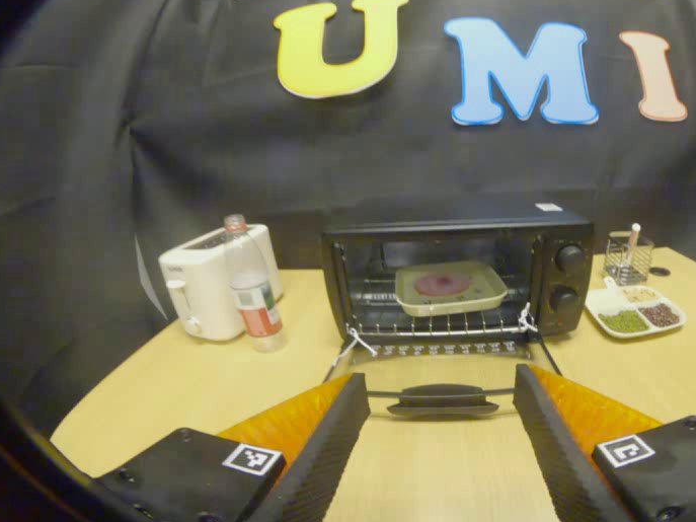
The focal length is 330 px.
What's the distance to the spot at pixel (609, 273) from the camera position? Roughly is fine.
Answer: 504 mm.
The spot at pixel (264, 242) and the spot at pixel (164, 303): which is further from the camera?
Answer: The spot at pixel (164, 303).
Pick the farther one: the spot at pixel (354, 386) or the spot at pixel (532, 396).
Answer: The spot at pixel (354, 386).
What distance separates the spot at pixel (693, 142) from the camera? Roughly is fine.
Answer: 429 mm.
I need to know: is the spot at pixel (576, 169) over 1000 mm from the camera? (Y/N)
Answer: N.
